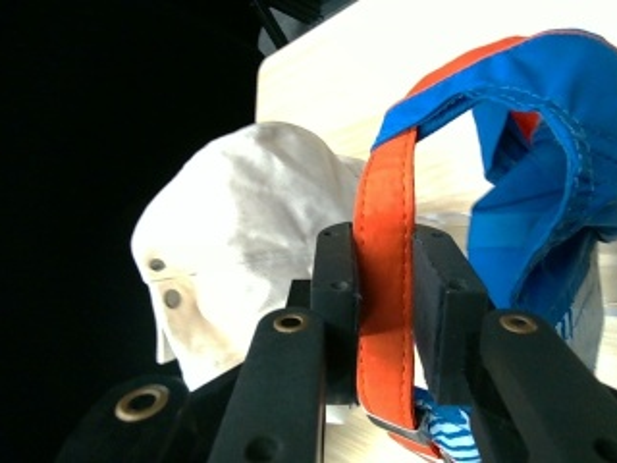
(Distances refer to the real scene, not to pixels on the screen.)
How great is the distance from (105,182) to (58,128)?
167 mm

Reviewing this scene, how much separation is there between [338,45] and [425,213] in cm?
26.8

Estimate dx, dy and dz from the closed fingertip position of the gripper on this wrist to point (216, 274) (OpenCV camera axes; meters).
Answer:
(-0.071, 0.019, 0.137)

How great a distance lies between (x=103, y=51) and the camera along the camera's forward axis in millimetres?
1205

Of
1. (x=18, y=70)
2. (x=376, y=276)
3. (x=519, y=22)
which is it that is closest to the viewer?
(x=376, y=276)

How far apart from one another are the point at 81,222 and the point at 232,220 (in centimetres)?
104.8

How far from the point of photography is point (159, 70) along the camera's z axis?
1307 millimetres

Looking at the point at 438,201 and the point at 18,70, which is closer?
the point at 438,201

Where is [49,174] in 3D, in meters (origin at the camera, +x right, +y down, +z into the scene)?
(-0.644, -0.142, 1.101)

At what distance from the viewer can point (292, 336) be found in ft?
0.221

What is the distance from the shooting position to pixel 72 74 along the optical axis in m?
1.146

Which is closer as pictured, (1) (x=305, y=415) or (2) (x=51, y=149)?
(1) (x=305, y=415)

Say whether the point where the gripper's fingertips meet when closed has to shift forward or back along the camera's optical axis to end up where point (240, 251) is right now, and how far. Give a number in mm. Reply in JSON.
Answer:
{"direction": "forward", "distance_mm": 132}

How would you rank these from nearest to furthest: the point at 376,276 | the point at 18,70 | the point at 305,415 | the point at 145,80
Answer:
the point at 305,415 → the point at 376,276 → the point at 18,70 → the point at 145,80

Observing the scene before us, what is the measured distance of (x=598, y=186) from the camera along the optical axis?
0.089 metres

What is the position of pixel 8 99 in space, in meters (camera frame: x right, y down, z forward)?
(-0.708, -0.314, 1.053)

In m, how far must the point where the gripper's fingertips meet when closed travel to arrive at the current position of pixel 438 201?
0.315

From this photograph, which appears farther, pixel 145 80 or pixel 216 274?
pixel 145 80

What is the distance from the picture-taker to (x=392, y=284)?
0.328ft

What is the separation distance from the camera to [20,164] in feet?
3.485

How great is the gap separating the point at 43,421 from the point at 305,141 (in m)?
1.146

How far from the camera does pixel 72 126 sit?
3.744ft

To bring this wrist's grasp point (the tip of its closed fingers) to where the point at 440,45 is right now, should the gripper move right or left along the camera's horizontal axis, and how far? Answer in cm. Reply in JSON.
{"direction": "right", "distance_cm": 11.6}

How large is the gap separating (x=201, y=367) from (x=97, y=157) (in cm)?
106.4

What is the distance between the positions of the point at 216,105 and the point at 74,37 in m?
0.426

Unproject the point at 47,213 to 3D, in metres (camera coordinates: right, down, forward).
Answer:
(-0.644, -0.045, 1.093)

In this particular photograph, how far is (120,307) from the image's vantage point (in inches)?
47.01
